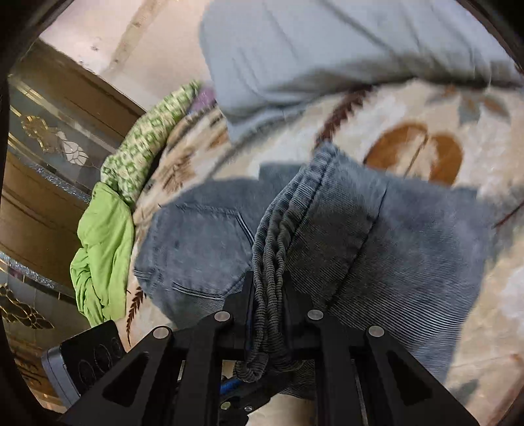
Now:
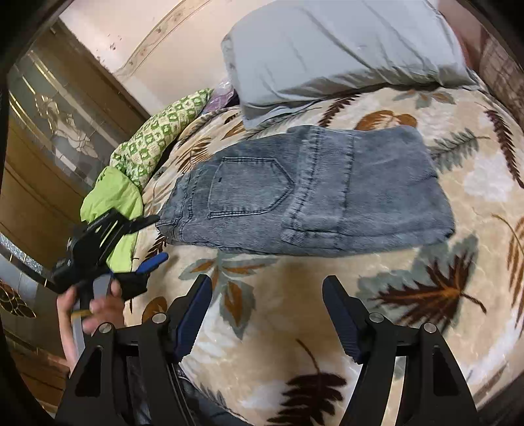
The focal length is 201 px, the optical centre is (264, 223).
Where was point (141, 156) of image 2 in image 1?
[128, 170]
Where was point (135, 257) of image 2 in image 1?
[128, 290]
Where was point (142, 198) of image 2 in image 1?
[133, 218]
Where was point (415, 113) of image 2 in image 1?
[459, 135]
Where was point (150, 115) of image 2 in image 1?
[141, 113]
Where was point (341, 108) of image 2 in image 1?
[350, 113]
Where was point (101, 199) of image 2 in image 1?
[91, 227]
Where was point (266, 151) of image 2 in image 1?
[229, 201]
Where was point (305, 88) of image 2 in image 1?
[299, 84]
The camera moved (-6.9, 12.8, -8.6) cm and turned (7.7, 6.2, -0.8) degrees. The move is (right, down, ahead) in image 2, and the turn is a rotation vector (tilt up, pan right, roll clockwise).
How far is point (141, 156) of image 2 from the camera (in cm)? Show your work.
In image 1: (128, 170)
Lens distortion: too large to triangulate
Depth by eye ≈ 59.3 cm
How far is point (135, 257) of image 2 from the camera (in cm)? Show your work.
In image 1: (128, 290)
Lens distortion: too large to triangulate
Depth by eye ≈ 42.9 cm
